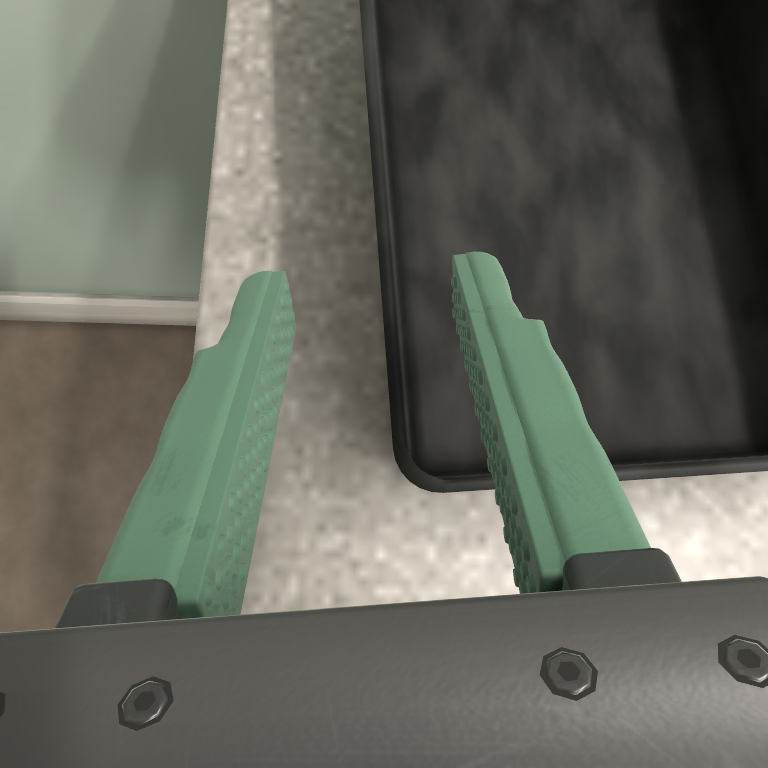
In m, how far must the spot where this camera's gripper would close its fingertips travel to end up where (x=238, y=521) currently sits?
0.084

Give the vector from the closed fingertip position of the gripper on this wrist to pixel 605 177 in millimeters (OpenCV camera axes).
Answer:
(96, -63, 105)

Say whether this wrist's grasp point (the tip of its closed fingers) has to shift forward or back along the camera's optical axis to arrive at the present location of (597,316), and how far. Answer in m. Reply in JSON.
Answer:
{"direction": "forward", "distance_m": 0.088}

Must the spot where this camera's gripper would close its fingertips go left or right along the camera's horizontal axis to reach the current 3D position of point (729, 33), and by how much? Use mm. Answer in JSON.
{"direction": "right", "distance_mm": 150}

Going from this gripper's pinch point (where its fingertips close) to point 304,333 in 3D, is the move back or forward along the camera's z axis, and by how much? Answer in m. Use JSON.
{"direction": "forward", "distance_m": 0.085}

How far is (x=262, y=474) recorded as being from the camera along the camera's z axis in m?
0.116

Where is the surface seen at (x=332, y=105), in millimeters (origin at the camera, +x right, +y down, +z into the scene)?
(-22, -120, 279)

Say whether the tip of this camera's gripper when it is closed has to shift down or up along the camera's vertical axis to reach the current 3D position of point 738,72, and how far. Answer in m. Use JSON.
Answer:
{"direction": "up", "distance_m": 0.107}

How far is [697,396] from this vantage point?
9.77 inches

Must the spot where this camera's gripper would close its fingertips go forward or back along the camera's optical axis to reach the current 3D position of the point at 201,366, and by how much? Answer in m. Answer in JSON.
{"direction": "back", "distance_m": 0.041}

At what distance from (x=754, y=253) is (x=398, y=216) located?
0.145 meters

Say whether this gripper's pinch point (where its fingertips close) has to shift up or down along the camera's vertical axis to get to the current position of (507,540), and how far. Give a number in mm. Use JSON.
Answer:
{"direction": "down", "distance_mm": 48}

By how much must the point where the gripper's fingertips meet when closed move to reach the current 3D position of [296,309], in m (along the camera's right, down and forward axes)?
(-0.031, -0.006, 0.088)

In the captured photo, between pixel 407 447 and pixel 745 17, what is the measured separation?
241 millimetres

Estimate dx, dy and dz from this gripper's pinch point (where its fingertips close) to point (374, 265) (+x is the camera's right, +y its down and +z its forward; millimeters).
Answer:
(-1, -24, 94)

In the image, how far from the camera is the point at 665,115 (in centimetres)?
28.1

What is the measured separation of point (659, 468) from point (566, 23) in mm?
222

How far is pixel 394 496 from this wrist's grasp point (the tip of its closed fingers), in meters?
0.096

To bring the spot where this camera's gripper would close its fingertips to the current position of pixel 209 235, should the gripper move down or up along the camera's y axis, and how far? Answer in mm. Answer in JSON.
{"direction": "up", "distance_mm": 36}

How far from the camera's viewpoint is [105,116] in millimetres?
633
